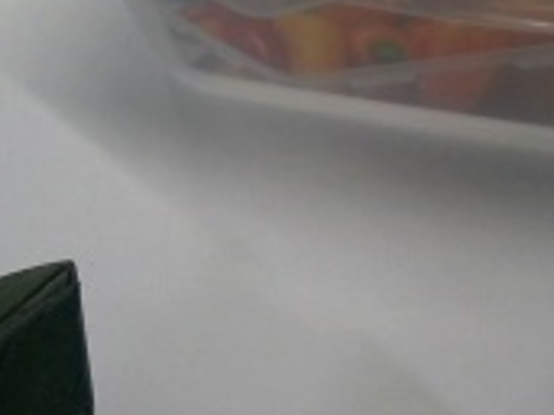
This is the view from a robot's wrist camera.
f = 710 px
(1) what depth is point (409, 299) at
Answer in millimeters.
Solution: Depth: 138 mm.
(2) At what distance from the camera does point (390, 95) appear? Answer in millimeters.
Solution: Close to 151 mm.
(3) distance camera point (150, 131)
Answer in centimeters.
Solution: Depth: 18 cm.
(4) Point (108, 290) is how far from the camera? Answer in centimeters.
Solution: Estimated at 16 cm.
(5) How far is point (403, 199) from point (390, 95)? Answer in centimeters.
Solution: It comes to 2 cm.
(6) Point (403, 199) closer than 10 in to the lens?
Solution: yep
